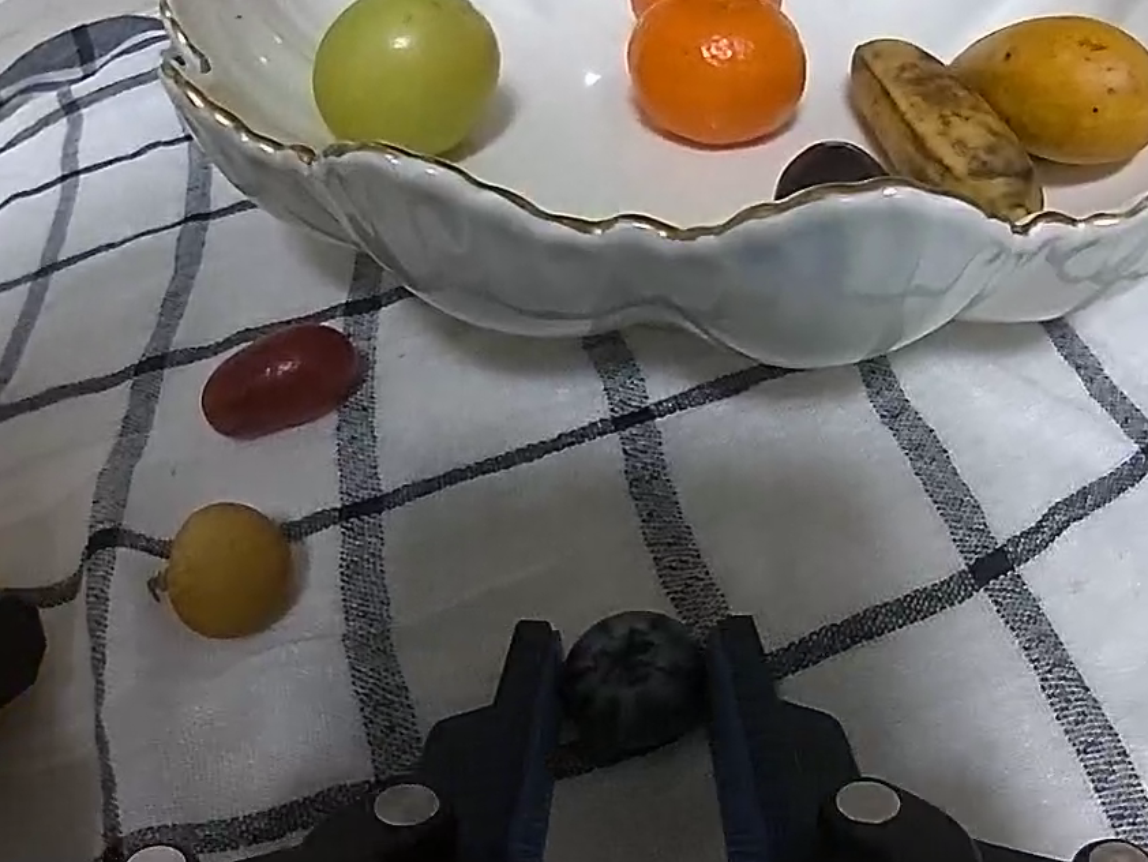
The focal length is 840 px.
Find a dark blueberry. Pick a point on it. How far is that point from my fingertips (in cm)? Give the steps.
Where the fingertips would meet: at (637, 654), depth ≈ 12.9 cm
Dark blueberry: at (630, 681), depth ≈ 11.4 cm
Ahead = object depth − fingertip depth = 11.4 − 12.9 = -1.5 cm
Right of the fingertips ≈ -0.1 cm
Down from the fingertips ≈ 0.0 cm
Total distance = √(ahead² + right² + down²) = √((-1.5)² + (-0.1)² + 0.0²) = 1.5 cm
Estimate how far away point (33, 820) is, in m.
0.108
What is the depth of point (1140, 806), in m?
0.107
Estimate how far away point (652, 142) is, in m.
0.219
